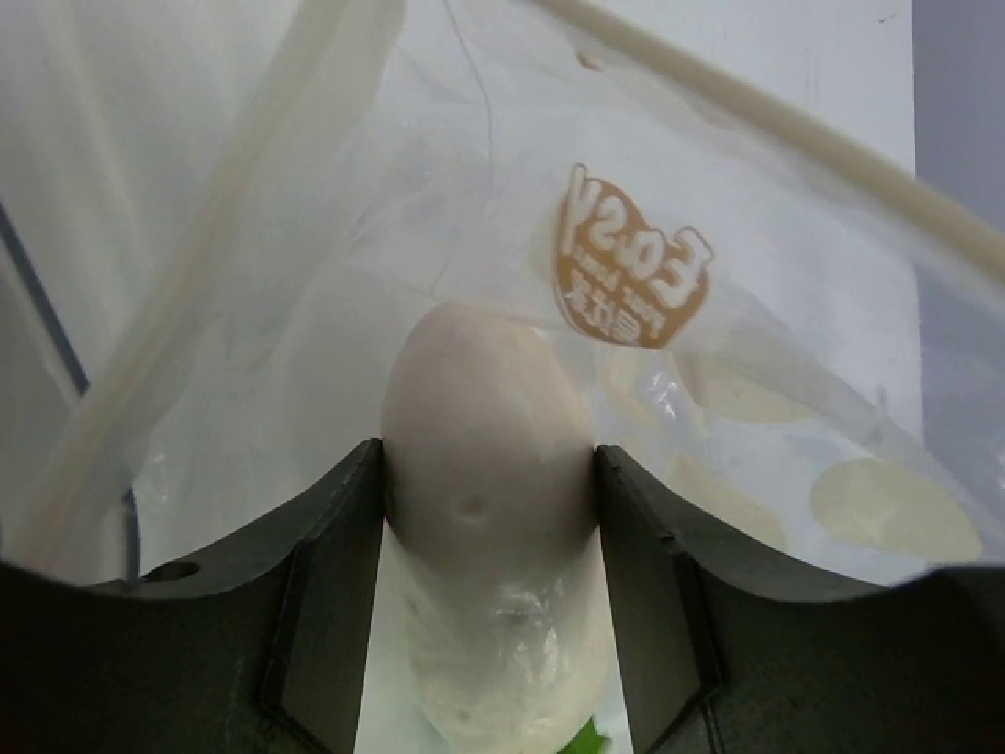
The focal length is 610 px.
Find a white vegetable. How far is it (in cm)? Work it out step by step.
Pixel: (487, 432)
Edges: (398, 539), (595, 519)
Span in the image = sqrt((595 - 398)**2 + (539 - 519)**2) = 198 px
Physical span ~ 4.4 cm
Depth = focal length * physical span / span in the image = 610 * 4.4 / 198 = 13.6 cm
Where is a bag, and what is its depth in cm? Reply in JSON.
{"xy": [528, 164], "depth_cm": 24.3}
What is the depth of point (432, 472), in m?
0.128
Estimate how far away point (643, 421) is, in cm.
23.9
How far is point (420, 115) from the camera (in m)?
0.202
